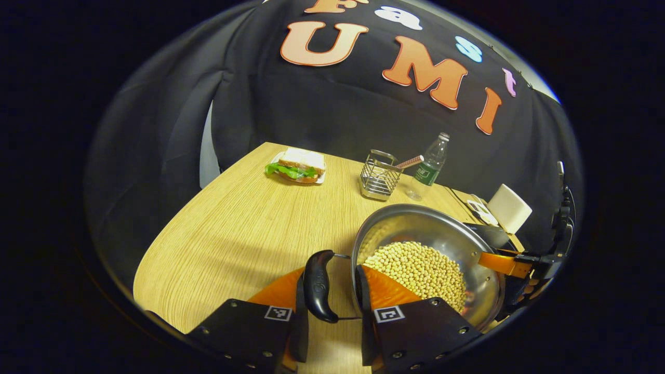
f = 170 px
From this vantage point, how far off is the spot at pixel (198, 144)?
[a] 103.4 cm [b] 47.7 cm
b
From this vantage point, how far off is the spot at pixel (242, 149)?
[a] 177.6 cm [b] 63.8 cm [c] 106.4 cm
b
From this vantage point, how far off is the spot at pixel (200, 178)?
[a] 236.5 cm [b] 56.7 cm [c] 115.8 cm [d] 27.7 cm
b
From this vantage point, how far off is the spot at pixel (345, 199)?
[a] 25.0 cm [b] 35.9 cm
b
From this vantage point, how far off is the spot at pixel (379, 119)?
[a] 17.3 cm [b] 31.8 cm [c] 58.2 cm
c
From this vantage point, how far off is the spot at pixel (317, 174)?
[a] 20.5 cm [b] 36.1 cm [c] 111.9 cm [d] 63.5 cm
b
